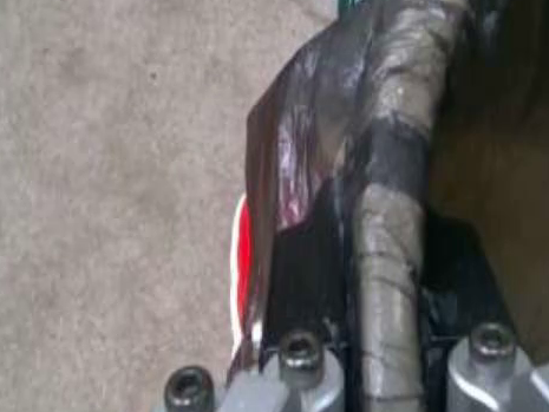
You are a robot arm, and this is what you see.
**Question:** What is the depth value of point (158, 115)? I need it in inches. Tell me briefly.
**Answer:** From where the picture was taken, point (158, 115) is about 22.5 inches away.

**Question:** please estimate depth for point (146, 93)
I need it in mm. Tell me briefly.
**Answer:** Point (146, 93) lies at roughly 584 millimetres from the camera.

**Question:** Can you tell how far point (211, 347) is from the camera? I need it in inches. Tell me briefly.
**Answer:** From the viewpoint of this photo, point (211, 347) is 18.4 inches away.

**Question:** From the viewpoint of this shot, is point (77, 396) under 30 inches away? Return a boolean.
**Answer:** true

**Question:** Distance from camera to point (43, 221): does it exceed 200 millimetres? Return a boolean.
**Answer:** true

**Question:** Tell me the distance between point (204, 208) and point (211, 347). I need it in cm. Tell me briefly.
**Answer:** The real-world distance between point (204, 208) and point (211, 347) is approximately 10.1 centimetres.

